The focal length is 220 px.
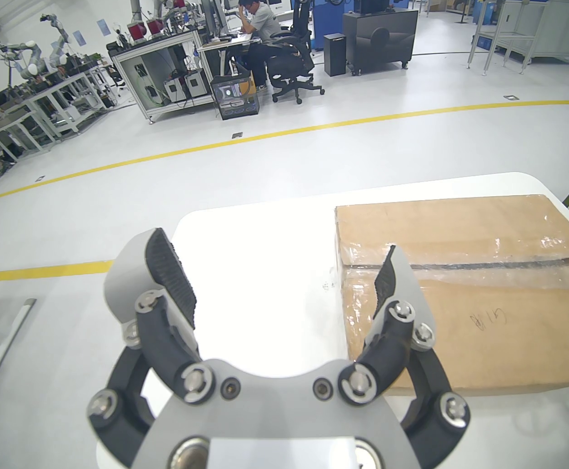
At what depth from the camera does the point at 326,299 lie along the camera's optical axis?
42.4cm

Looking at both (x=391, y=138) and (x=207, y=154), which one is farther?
(x=207, y=154)

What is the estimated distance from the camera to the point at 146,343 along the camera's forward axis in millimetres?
71

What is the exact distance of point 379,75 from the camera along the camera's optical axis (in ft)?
9.430

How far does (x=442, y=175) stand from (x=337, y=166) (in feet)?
2.379

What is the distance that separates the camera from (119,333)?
42.96 inches

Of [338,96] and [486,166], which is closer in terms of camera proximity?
[486,166]

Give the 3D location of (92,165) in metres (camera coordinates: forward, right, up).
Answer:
(2.430, -2.308, 0.832)

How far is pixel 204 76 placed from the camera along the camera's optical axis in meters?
2.664

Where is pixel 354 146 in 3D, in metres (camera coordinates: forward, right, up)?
(1.854, 0.597, 0.750)

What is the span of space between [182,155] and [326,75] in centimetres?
248.6

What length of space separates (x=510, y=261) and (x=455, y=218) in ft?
0.267

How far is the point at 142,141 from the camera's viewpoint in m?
2.619

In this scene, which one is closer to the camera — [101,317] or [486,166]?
[101,317]

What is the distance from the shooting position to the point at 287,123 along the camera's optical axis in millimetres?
2298

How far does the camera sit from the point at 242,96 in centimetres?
248.1

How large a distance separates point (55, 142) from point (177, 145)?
2839 millimetres
